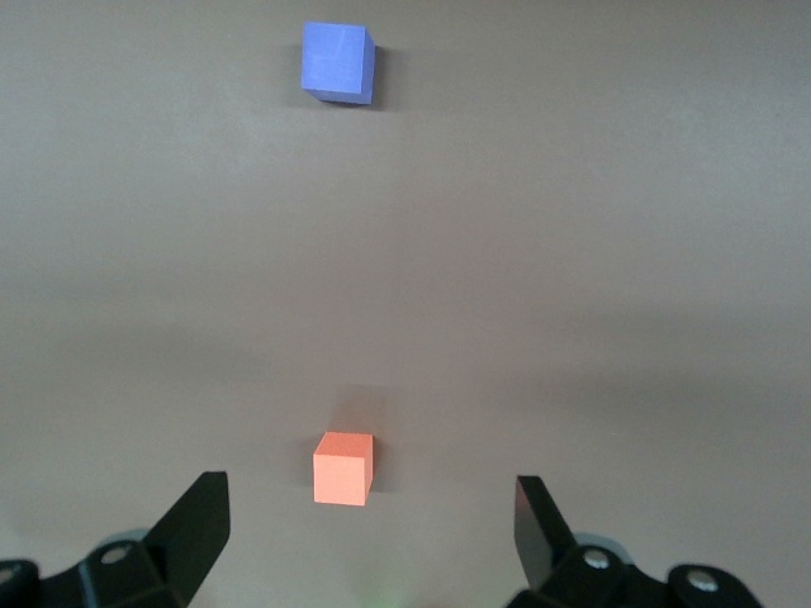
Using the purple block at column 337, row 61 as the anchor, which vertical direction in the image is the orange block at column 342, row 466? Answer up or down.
Down.
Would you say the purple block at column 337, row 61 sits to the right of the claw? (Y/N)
N.
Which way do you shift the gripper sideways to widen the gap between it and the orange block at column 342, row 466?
Right.
